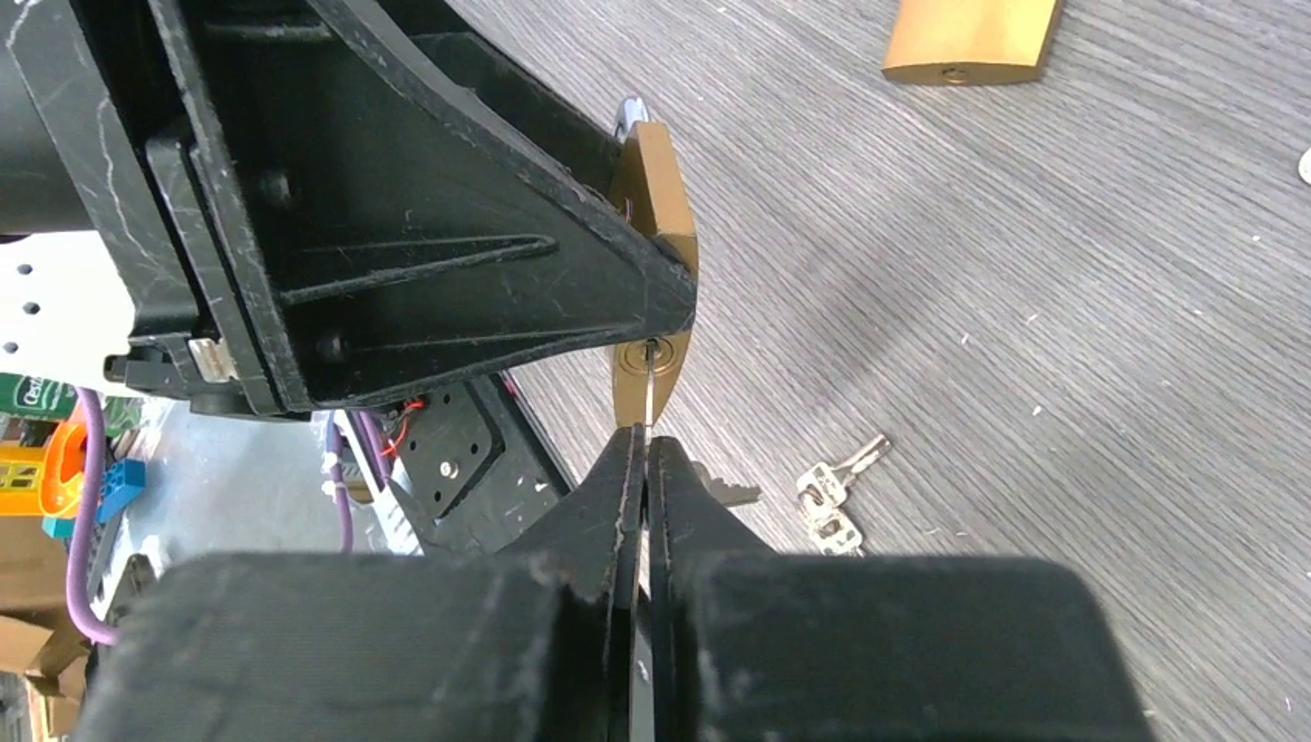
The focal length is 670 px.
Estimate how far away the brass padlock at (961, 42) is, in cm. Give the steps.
Physical span ~ 5.5 cm
Endpoints: (889, 42), (1048, 42)
Span in the image = 1048 - 889 = 159 px
Distance from the camera = focal length * physical span / span in the image = 670 * 5.5 / 159 = 23.2 cm
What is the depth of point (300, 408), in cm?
11.8
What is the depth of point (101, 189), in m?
0.10
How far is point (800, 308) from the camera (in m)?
0.28
